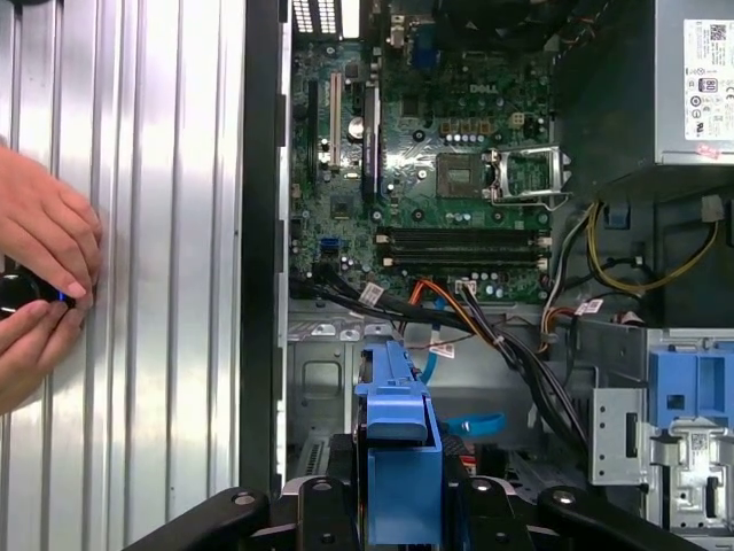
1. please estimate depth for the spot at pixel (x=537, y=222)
42.8cm or so.
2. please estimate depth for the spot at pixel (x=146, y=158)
44.4cm or so.
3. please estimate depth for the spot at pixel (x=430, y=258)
41.7cm or so.
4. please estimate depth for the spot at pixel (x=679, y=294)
39.9cm or so.
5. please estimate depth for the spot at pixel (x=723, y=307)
35.4cm or so.
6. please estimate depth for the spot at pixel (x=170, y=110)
44.5cm or so.
